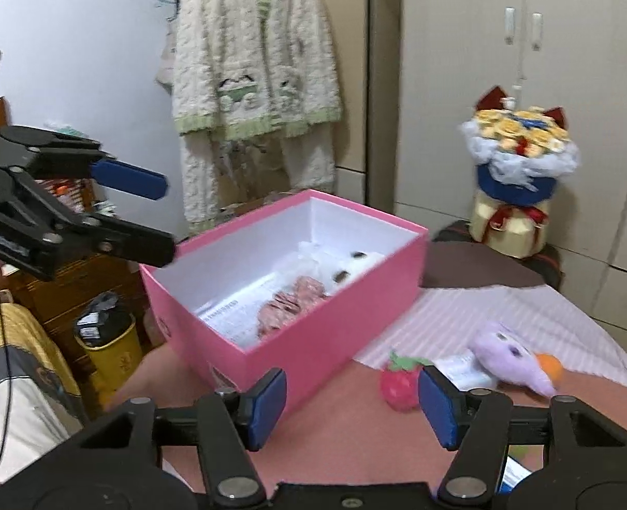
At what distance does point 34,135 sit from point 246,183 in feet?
5.220

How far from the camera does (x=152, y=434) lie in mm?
72

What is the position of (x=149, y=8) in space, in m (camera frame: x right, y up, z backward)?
(-0.715, 1.053, -1.283)

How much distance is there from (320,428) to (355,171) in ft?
3.959

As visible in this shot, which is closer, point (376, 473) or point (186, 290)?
point (376, 473)

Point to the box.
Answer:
[305, 337]

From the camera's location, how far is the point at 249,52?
1.032 m

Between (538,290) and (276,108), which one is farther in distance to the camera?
(276,108)

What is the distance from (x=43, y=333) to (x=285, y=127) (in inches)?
41.49

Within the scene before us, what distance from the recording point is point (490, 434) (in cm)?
6.9

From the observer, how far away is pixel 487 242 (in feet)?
2.896

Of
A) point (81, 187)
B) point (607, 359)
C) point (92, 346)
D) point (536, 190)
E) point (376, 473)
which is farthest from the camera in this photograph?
point (81, 187)

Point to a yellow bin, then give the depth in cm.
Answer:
(108, 343), 112.1 cm

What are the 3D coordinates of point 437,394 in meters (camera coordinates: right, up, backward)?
(0.037, -0.042, -0.106)

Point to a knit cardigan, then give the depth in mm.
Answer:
(252, 52), 1041 mm

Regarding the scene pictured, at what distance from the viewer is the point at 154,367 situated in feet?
1.436

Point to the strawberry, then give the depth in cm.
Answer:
(398, 384), 35.6 cm

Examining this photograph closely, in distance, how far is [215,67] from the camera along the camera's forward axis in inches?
39.47

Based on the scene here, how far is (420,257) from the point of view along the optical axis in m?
0.484

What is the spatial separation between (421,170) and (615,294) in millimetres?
721

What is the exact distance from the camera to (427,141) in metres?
1.094
